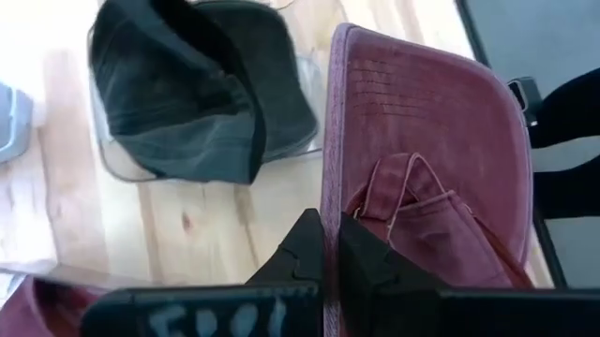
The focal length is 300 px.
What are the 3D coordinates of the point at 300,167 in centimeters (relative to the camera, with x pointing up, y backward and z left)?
(0.6, -40.6, 0.3)

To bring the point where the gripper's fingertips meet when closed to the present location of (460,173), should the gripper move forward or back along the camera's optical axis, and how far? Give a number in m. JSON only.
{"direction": "forward", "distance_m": 0.074}

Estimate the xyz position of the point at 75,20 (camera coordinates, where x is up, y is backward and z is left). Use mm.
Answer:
(207, -410, 310)

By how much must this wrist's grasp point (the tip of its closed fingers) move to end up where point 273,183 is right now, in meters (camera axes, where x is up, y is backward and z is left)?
(0.004, -0.288, 0.048)

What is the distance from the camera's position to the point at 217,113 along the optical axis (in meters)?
0.322

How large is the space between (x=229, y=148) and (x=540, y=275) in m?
0.450

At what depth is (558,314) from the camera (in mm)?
37

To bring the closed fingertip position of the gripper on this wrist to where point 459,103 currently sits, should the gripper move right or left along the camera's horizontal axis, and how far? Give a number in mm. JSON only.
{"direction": "right", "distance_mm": 84}

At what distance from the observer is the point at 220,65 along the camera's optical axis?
31.8 centimetres

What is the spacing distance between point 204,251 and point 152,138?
15.9cm

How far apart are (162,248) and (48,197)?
15.2 cm

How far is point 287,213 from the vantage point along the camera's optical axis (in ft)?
1.290

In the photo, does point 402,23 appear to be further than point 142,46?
Yes

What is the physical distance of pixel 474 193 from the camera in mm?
183

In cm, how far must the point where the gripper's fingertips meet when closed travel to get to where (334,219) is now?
1.6

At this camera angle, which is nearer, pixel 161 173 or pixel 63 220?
pixel 161 173

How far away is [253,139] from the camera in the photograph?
0.958 ft

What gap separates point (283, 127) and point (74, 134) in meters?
0.271

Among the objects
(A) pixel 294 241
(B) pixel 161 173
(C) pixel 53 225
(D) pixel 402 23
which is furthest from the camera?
(D) pixel 402 23

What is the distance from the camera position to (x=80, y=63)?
0.399 metres

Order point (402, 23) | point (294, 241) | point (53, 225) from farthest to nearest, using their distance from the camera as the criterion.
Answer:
point (402, 23) → point (53, 225) → point (294, 241)

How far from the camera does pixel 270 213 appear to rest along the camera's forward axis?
390 millimetres

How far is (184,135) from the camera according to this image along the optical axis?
29.3 centimetres

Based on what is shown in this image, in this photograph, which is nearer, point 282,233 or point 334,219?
point 334,219

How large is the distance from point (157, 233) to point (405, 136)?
1.053 ft

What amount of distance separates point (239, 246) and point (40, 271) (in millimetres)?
229

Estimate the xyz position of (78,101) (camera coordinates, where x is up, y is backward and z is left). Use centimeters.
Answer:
(9.1, -39.0, 29.1)
